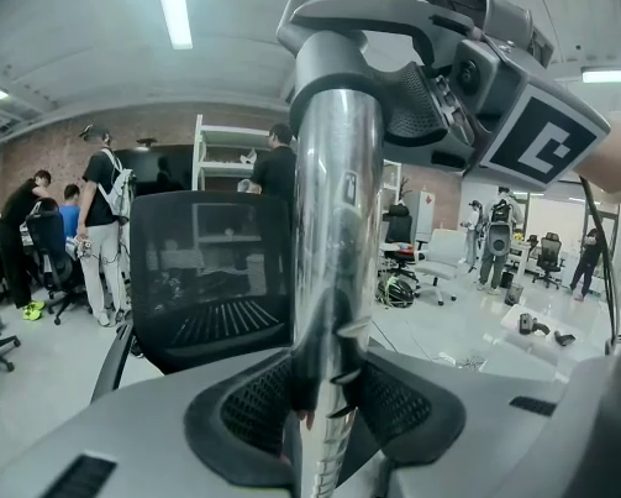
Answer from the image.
Input: Which is closer to where the photo was taken from, the surface at <440, 357> or the surface at <441, 326>?
Output: the surface at <440, 357>
Input: Is the surface at <211, 188> farther from the camera than the surface at <462, 249>, or is it the other way around?
Output: The more distant is the surface at <211, 188>.
Input: What is the direct line distance between the surface at <443, 177> and the surface at <211, 188>?
Output: Just about 19.3 feet.
